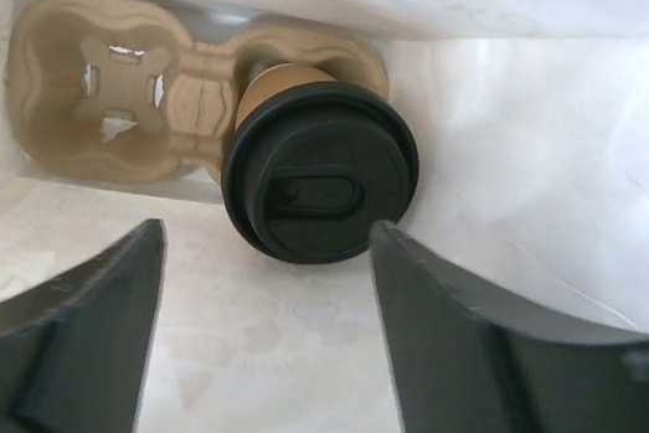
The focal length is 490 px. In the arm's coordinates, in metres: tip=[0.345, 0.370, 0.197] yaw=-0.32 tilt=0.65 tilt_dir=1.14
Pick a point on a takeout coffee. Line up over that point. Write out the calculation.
Takeout coffee: pixel (320, 187)
Spot straight below the gripper: (258, 185)
Gap right in the image: about 0.027 m
Gap up in the image: about -0.004 m
Image right, in the arm's axes = (cos(yaw), sin(yaw)) = (cos(-0.32), sin(-0.32)) = (0.949, -0.315)
Image up, in the arm's axes = (-sin(yaw), cos(yaw)) = (0.315, 0.949)
Move = gap right * image right + gap up * image up = 0.027 * (0.949, -0.315) + (-0.004) * (0.315, 0.949) = (0.024, -0.012) m
Goal = tip + move = (0.345, 0.370) + (0.024, -0.012) = (0.369, 0.358) m
Length of the move = sqrt(0.024^2 + (-0.012)^2) = 0.027 m
Lined up already (within 0.02 m)? 0.027 >= 0.02, so no
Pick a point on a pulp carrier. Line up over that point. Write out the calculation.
Pulp carrier: pixel (92, 98)
Spot straight below the gripper: (258, 185)
Gap right in the image: about -0.094 m
Gap up in the image: about 0.027 m
Image right, in the arm's axes = (cos(yaw), sin(yaw)) = (cos(-0.32), sin(-0.32)) = (0.949, -0.315)
Image up, in the arm's axes = (-sin(yaw), cos(yaw)) = (0.315, 0.949)
Move = gap right * image right + gap up * image up = -0.094 * (0.949, -0.315) + 0.027 * (0.315, 0.949) = (-0.081, 0.055) m
Goal = tip + move = (0.345, 0.370) + (-0.081, 0.055) = (0.264, 0.425) m
Length of the move = sqrt((-0.081)^2 + 0.055^2) = 0.098 m
Lined up already (within 0.02 m)? 0.098 >= 0.02, so no
